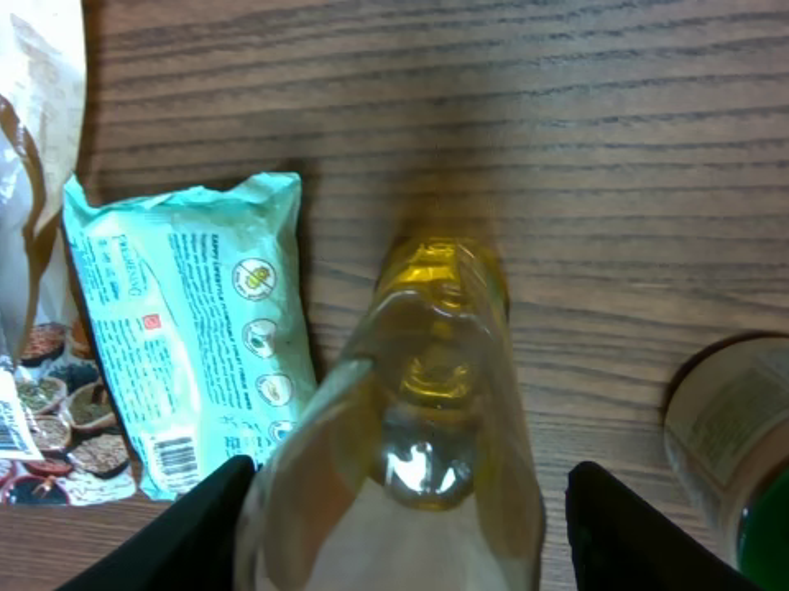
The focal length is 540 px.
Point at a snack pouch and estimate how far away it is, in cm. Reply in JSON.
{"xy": [188, 253], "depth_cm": 15.9}
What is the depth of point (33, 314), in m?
0.173
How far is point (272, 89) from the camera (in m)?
0.171
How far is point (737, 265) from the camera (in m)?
0.176
